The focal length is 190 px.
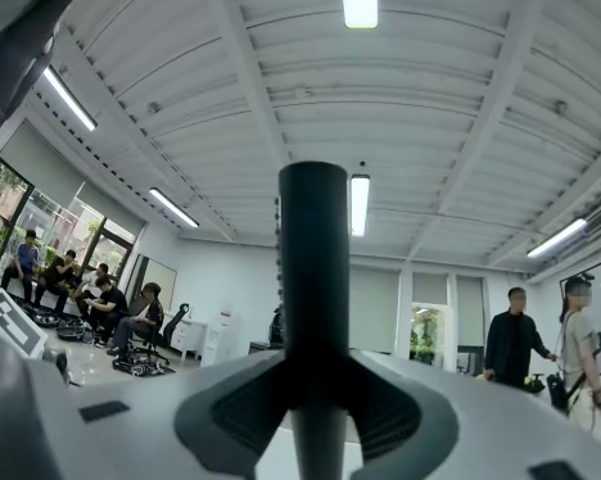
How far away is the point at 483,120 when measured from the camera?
1.039 m

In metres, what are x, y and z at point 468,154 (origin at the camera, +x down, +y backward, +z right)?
(-0.809, -1.313, 1.486)

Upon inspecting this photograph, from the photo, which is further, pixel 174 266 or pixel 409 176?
pixel 174 266

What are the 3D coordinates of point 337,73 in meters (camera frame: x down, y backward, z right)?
(-1.358, -1.298, 0.262)

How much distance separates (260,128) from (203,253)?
376.1 centimetres

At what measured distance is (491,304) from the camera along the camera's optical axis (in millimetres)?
2774

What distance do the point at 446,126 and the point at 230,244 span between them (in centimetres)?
459.9

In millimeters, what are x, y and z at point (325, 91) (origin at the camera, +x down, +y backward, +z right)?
(-1293, -1461, 188)

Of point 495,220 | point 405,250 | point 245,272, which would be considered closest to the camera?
point 495,220

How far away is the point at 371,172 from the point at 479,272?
3421mm

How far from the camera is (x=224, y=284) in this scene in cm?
416.3

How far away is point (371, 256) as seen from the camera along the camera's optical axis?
3674 millimetres

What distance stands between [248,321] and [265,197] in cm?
245.7

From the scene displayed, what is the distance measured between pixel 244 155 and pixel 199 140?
25.08 inches

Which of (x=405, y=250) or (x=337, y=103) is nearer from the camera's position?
(x=337, y=103)

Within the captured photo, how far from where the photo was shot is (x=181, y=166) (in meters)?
2.754

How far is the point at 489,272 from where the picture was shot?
10.052 ft

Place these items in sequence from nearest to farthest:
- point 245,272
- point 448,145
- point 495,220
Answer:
point 448,145, point 495,220, point 245,272

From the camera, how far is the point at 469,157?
129.4cm

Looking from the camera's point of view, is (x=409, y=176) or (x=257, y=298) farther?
(x=257, y=298)

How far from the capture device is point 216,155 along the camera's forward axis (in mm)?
2437

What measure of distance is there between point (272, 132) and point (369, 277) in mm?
3213

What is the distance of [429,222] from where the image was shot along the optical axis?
219.6cm
